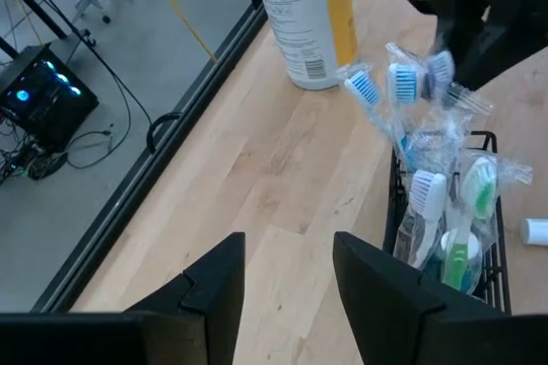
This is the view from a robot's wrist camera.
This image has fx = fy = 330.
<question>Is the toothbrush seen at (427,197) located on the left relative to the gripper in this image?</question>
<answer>No</answer>
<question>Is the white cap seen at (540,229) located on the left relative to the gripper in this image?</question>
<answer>No</answer>
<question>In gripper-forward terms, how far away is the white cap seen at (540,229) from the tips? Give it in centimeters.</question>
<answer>It's 15.1cm.</answer>
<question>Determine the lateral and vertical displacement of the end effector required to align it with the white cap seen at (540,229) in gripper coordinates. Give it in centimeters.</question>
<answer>Go 23.0cm right and 7.4cm down.</answer>
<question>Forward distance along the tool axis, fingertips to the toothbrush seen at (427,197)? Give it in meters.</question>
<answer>0.059m in the pointing direction.</answer>
